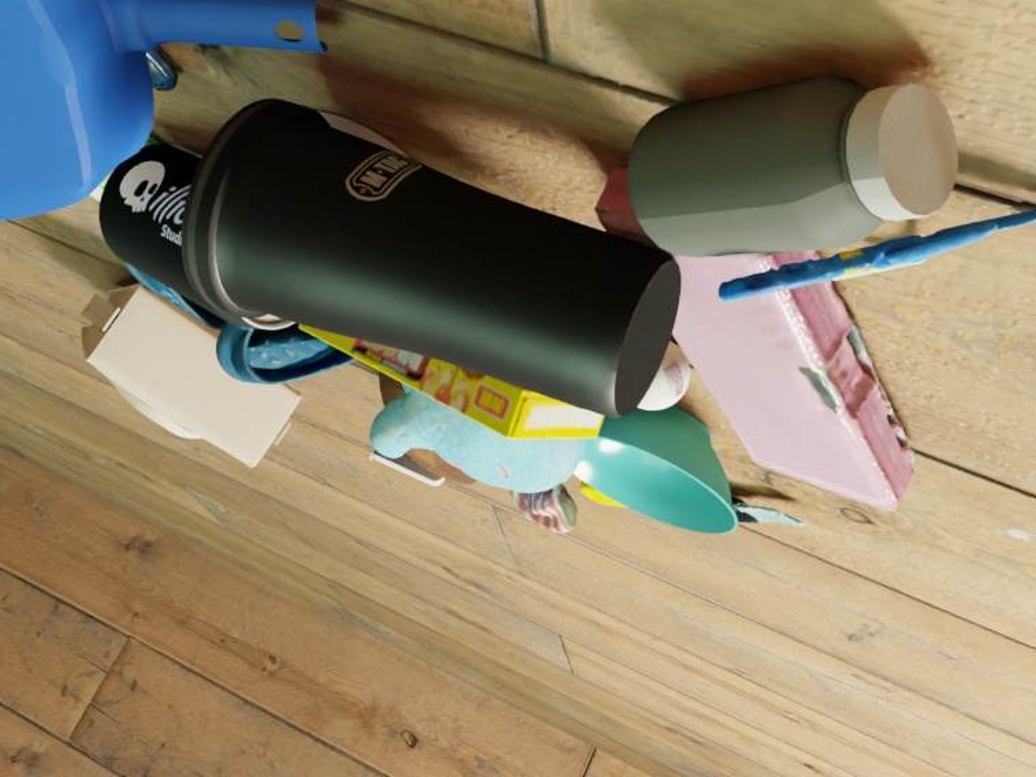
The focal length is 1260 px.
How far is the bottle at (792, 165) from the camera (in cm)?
44.7
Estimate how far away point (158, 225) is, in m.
0.701
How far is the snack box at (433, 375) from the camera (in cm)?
63.8
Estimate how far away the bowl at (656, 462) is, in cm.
78.4
